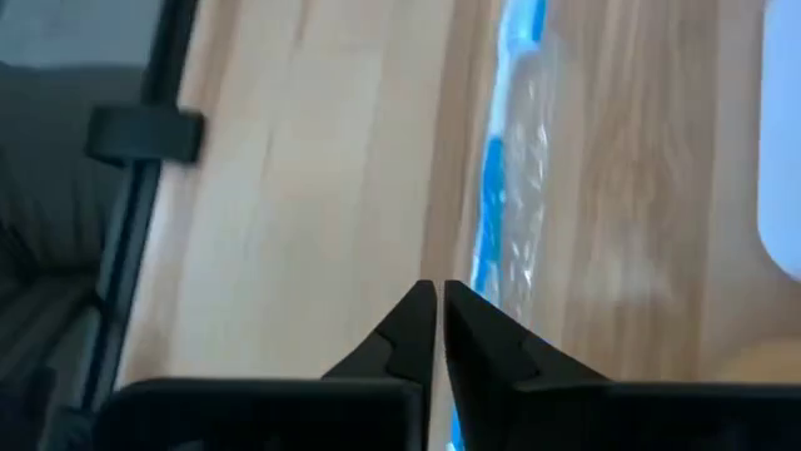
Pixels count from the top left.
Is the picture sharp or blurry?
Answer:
The picture is rather blurry, with soft edges and little fine detail.
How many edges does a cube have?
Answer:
A cube has 12 edges.
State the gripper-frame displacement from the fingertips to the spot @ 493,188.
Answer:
2.6 cm to the right, then 1.4 cm up, then 5.9 cm forward
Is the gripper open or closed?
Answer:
The gripper is closed or very nearly closed, with only a thin gap between its two fingers.
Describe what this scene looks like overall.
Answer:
A black gripper points over a light wooden surface with a striped grain. Ahead of it lies a long, thin blue and white item with clear, shiny plastic along one side. Part of a white object shows at the right edge, and there is a black bar with a dark grey area beyond it on the left.
